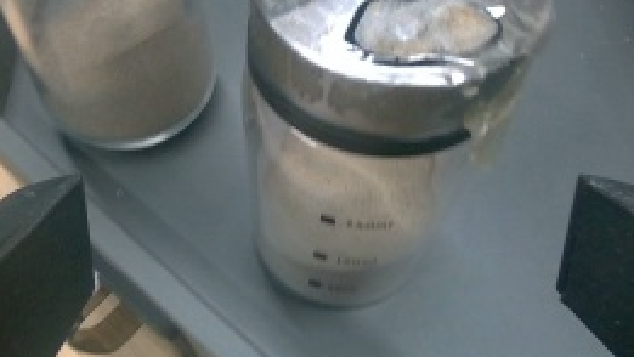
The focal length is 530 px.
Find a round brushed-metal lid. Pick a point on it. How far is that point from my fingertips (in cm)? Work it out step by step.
Where the fingertips would meet: pixel (319, 191), depth ~ 11.2 cm
Round brushed-metal lid: pixel (372, 98), depth ~ 8.6 cm
Forward = object depth - fingertip depth = 8.6 - 11.2 = -2.6 cm
Right of the fingertips ~ 0.7 cm
Down from the fingertips ~ -1.7 cm
Total distance = sqrt(forward**2 + right**2 + down**2) = sqrt((-2.6)**2 + 0.7**2 + (-1.7)**2) = 3.2 cm
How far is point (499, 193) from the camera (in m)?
0.190
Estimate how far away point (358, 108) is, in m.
0.089
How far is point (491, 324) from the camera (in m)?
0.166
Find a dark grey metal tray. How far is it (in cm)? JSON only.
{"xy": [540, 353], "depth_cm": 16.1}
